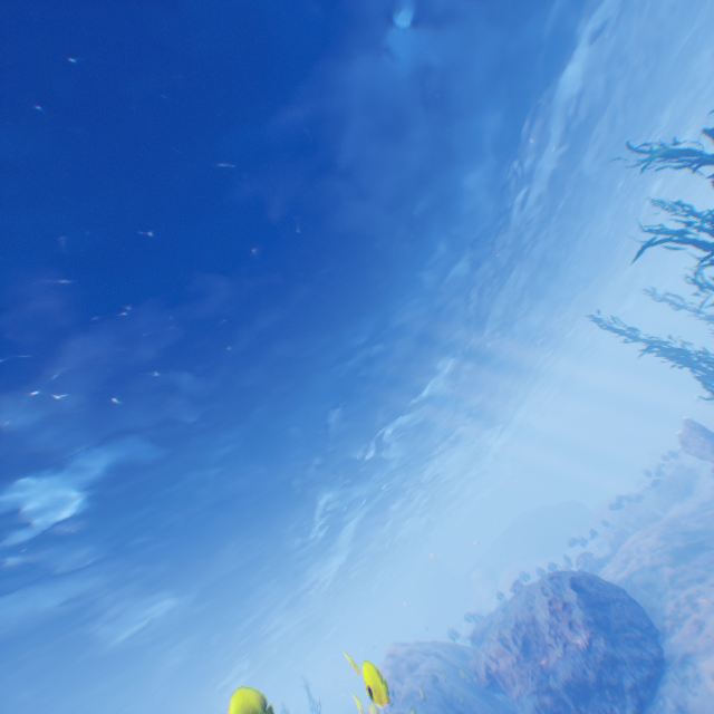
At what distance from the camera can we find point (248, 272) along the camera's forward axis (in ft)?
29.5

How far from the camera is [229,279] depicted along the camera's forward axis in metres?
8.78

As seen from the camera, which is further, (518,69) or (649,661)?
(518,69)

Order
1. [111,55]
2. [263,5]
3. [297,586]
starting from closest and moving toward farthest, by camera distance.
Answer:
[111,55] → [263,5] → [297,586]

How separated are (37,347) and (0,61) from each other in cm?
462

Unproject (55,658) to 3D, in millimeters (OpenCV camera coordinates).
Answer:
(-10903, 10903, 12898)

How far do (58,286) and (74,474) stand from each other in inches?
207

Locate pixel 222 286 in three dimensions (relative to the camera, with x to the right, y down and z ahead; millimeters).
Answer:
(-3301, -1739, 8766)

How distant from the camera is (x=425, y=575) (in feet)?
175

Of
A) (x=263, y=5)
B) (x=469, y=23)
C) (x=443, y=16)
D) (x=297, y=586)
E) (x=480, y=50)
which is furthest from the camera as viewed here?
(x=297, y=586)

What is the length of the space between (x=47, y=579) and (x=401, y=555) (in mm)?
42354

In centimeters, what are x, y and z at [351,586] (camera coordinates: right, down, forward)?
(-53, 2416, 3762)

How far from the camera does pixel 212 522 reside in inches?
565

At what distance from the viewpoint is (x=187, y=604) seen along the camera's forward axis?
16.9m

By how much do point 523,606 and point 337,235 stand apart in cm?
1380

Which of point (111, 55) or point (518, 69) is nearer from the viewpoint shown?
point (111, 55)

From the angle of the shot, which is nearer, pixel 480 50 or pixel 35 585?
pixel 480 50

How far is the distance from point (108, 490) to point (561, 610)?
43.8ft

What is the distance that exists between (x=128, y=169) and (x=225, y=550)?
15.9m

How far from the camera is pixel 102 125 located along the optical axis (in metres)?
5.81

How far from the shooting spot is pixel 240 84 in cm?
667

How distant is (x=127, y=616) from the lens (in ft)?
46.9

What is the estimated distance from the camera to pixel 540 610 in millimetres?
10641
